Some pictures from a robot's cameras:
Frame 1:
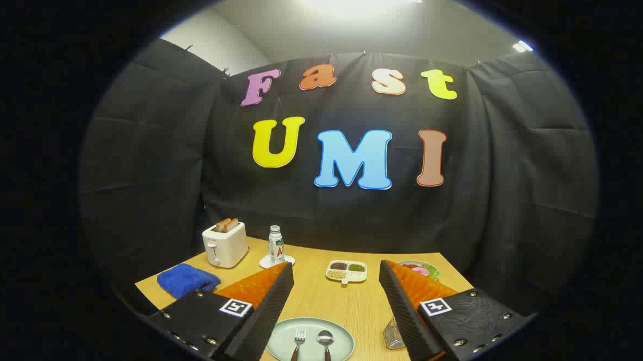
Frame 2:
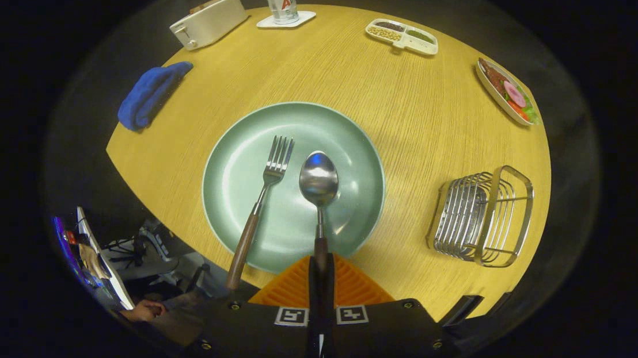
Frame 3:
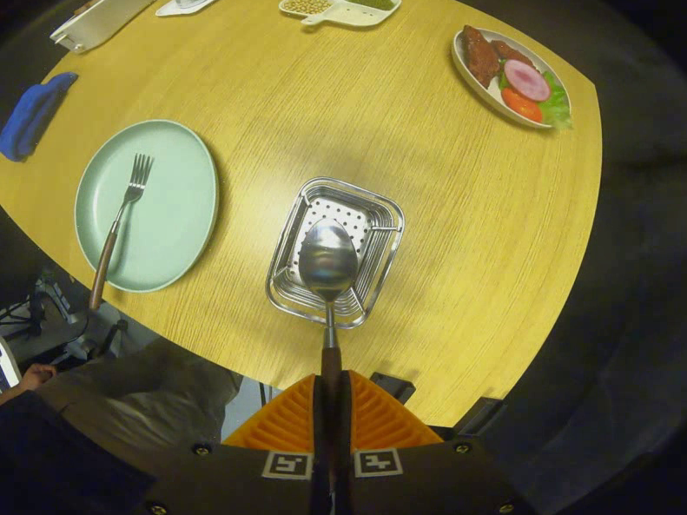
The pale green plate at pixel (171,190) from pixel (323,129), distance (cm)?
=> 18.4 cm
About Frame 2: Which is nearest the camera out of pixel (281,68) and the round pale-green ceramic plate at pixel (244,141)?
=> the round pale-green ceramic plate at pixel (244,141)
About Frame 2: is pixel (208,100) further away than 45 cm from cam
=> no
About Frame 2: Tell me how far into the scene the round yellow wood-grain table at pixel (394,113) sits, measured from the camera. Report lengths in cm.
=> 23.5 cm
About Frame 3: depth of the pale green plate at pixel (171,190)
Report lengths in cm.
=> 26.6 cm
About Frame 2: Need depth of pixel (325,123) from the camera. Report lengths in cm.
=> 22.3 cm
